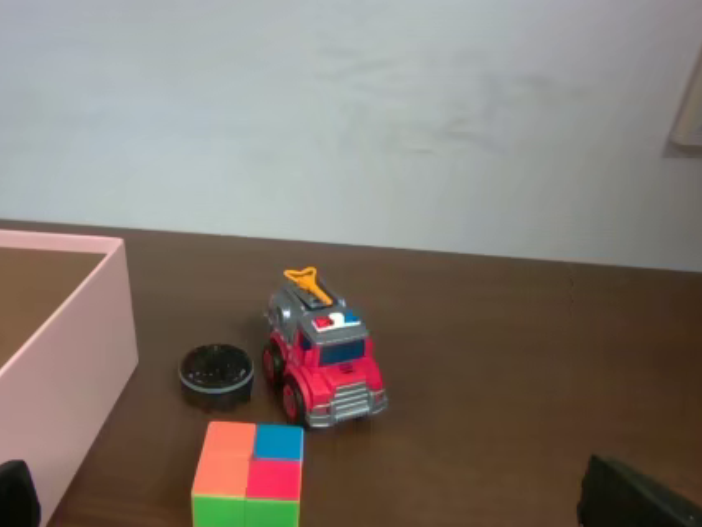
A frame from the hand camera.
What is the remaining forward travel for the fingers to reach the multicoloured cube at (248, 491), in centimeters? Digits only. 11.6
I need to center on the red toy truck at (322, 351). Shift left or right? right
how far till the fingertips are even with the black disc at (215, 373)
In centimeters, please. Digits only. 24.4
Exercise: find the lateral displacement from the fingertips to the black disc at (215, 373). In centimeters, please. left by 5.7
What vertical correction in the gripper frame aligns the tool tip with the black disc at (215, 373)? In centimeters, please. down by 13.3
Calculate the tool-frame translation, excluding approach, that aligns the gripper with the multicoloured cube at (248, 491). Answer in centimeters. left by 2.3; down by 11.6
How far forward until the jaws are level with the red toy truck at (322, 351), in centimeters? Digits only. 22.1
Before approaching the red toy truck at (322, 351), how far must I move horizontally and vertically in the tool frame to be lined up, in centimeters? right by 1.5; down by 10.2
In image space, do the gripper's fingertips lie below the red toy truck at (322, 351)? yes
